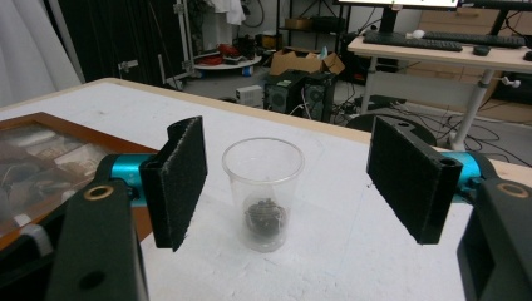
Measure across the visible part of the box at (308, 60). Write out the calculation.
Physical span ≈ 68.2 cm
Edge pixels: (272, 61), (340, 60)
Span in pixels = sqrt((340 - 272)^2 + (61 - 60)^2) = 68 px
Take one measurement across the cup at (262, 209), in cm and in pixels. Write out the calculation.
Physical span ≈ 10.7 cm
Edge pixels: (262, 138), (262, 251)
Span in pixels = 251 - 138 = 113 px
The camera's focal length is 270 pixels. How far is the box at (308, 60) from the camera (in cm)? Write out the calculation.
Depth = focal length * physical span / span in pixels = 270 * 68.2 / 68 = 270.8 cm
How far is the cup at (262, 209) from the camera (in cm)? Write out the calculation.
Depth = focal length * physical span / span in pixels = 270 * 10.7 / 113 = 25.6 cm
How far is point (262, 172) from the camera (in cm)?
26.5
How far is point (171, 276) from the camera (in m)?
0.240
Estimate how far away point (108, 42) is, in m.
1.769
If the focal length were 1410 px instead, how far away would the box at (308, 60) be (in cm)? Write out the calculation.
Depth = focal length * physical span / span in pixels = 1410 * 68.2 / 68 = 1414.1 cm
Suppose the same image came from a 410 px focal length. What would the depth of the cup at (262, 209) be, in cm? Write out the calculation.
Depth = focal length * physical span / span in pixels = 410 * 10.7 / 113 = 38.8 cm
